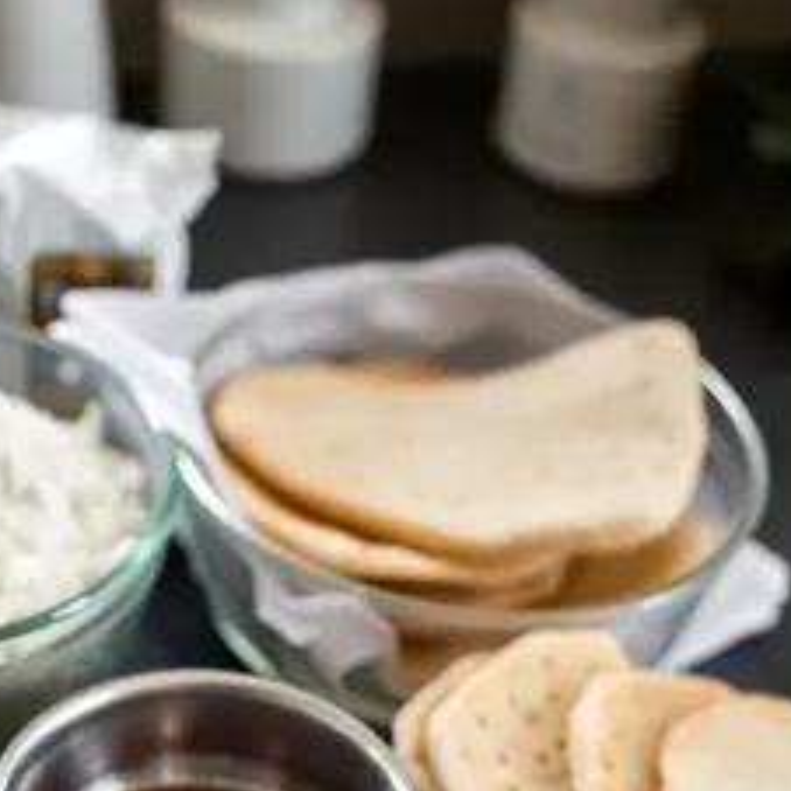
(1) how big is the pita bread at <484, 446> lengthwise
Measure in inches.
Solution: 5.4
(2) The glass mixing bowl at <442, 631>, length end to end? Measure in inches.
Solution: 5.9
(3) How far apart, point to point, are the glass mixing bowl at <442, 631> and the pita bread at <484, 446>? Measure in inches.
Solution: 3.1
